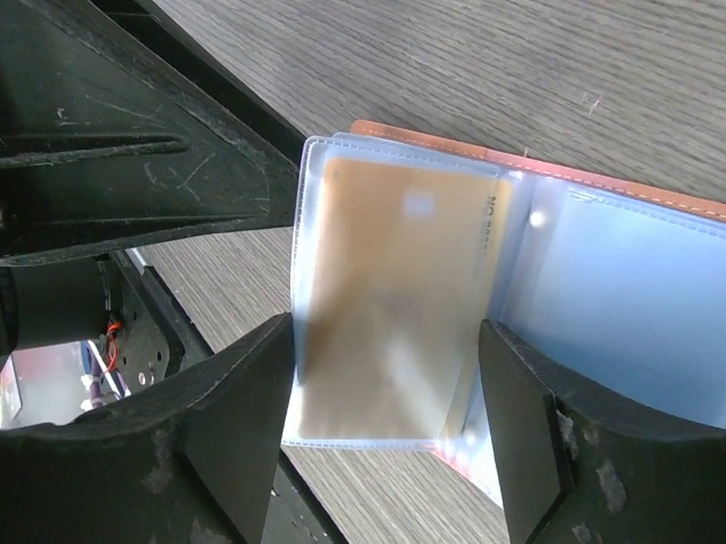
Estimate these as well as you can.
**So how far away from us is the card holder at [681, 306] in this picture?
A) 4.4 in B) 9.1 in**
A

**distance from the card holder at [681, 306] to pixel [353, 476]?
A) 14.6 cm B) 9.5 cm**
A

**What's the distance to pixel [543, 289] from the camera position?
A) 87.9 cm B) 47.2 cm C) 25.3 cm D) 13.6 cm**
D

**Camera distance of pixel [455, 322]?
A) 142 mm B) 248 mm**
A

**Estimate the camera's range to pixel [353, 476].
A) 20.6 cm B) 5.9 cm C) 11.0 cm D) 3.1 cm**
A

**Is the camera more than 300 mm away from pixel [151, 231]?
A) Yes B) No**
B

